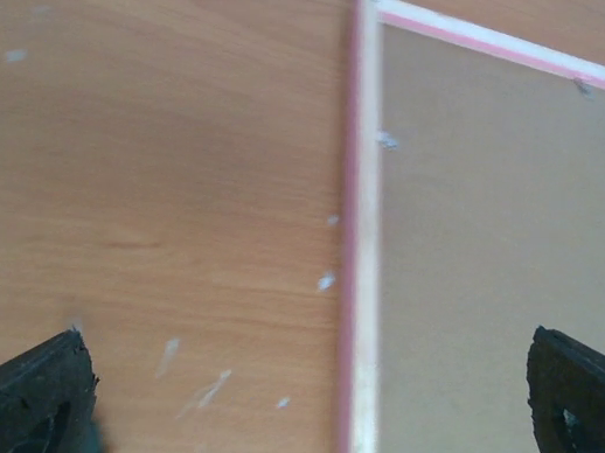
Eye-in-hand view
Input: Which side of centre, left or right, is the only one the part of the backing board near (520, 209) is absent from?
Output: left
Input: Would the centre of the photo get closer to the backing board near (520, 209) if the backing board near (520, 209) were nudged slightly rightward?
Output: no
